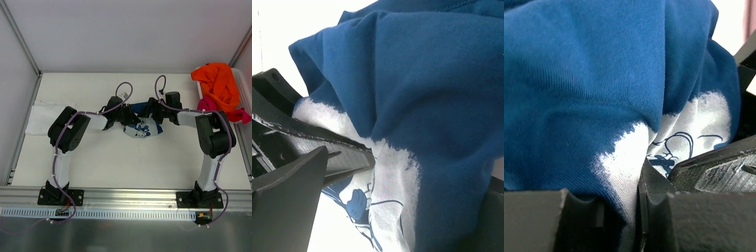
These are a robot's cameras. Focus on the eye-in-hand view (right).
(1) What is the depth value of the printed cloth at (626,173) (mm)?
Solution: It's about 81mm away.
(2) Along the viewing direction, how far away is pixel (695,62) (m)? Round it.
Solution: Around 0.12m.
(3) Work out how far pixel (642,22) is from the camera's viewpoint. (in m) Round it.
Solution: Looks like 0.09m.
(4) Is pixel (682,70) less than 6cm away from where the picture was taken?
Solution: no
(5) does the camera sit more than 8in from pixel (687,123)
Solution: no
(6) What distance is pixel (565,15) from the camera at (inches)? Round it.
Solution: It's 4in away.
